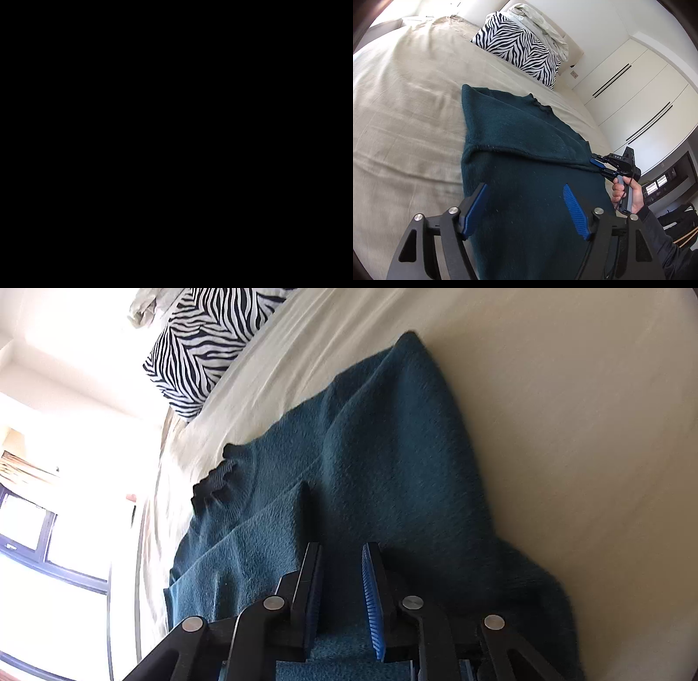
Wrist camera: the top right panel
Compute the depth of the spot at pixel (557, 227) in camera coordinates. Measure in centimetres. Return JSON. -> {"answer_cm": 18.1}
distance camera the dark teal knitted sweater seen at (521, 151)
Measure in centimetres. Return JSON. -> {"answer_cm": 21.8}
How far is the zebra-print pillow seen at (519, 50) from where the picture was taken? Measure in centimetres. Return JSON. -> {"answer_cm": 56.5}
